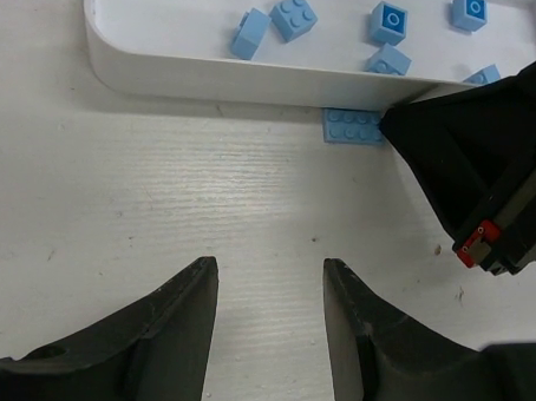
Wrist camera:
The estimated width of the small blue brick at (293, 15) is 0.02 m.
In the real scene, the small blue brick at (293, 15) and the blue cube at (469, 7) are separated by 0.11 m, point to point.
